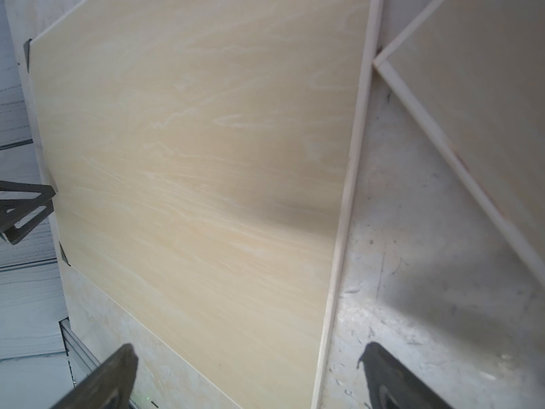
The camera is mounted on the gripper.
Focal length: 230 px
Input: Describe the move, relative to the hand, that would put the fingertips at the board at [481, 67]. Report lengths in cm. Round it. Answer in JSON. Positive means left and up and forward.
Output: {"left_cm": -8, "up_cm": 10, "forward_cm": 3}
